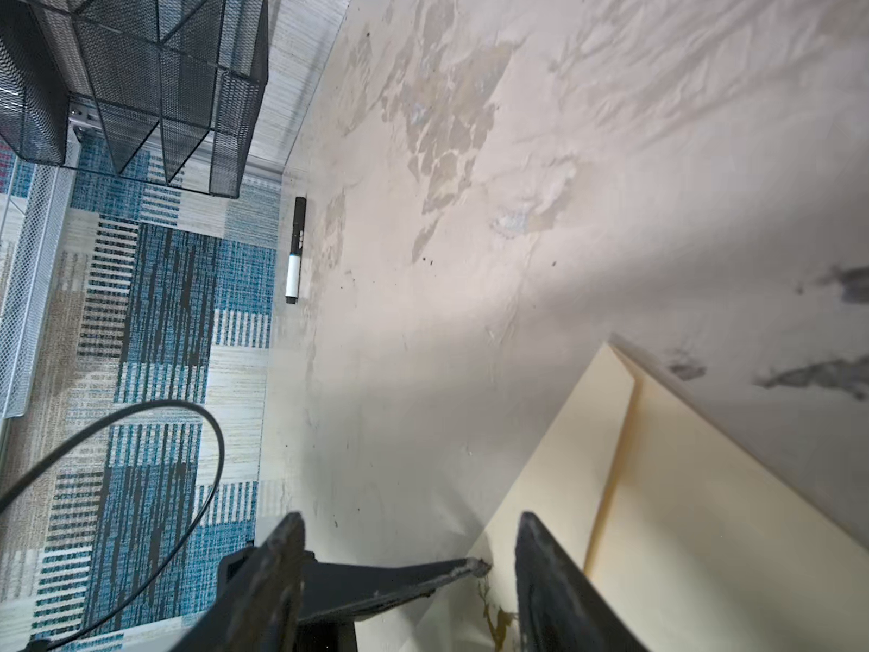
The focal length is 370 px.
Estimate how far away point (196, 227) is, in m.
0.76
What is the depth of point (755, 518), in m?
0.09
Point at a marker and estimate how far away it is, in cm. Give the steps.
Position in the image: (302, 200)
Endpoints: (290, 303), (300, 197)
Apparent size = sqrt((300 - 290)^2 + (303 - 197)^2) = 106 px
Physical size ≈ 14.7 cm
Depth = focal length * physical size / apparent size = 370 * 14.7 / 106 = 51.3 cm
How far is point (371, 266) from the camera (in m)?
0.30
